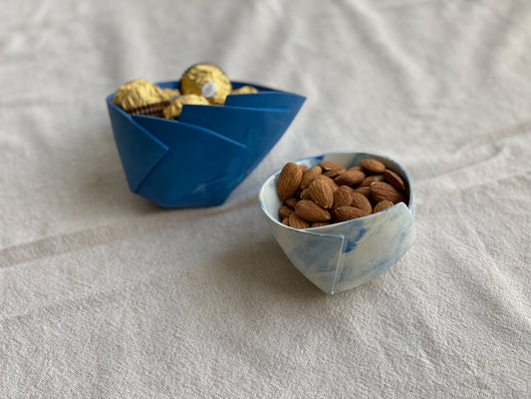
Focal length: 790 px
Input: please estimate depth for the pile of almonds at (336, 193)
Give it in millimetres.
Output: approximately 452 mm
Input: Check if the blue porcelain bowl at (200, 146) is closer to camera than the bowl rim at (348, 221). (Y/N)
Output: N
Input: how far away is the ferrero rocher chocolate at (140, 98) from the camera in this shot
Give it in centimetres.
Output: approximately 51.1 cm
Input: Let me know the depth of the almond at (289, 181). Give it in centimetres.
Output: approximately 46.6 cm
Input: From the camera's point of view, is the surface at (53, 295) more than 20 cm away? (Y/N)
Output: Y
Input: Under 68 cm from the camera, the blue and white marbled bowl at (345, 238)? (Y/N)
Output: Y
